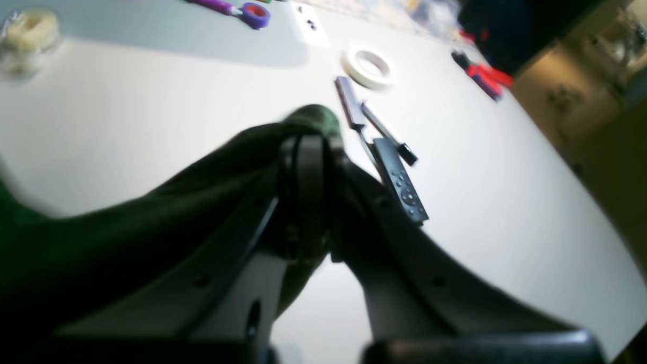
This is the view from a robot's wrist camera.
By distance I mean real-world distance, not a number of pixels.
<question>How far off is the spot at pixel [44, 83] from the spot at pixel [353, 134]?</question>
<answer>15.7 inches</answer>
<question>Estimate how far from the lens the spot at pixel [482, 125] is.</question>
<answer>25.8 inches</answer>
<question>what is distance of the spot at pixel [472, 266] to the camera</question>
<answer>16.6 inches</answer>
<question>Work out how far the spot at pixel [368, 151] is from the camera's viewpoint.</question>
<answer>18.5 inches</answer>
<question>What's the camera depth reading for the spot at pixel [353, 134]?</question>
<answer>18.8 inches</answer>
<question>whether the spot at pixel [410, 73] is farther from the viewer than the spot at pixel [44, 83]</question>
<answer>Yes</answer>
